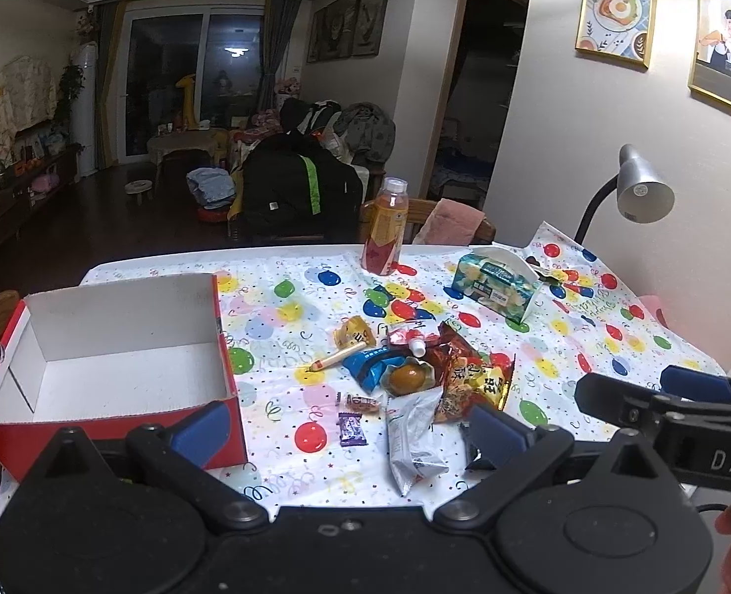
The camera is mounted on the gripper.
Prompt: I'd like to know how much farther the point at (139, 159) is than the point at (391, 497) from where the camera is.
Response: Around 362.3 centimetres, I think.

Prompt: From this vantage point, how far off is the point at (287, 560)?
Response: Close to 4.6 centimetres.

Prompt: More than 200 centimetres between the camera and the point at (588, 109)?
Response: No

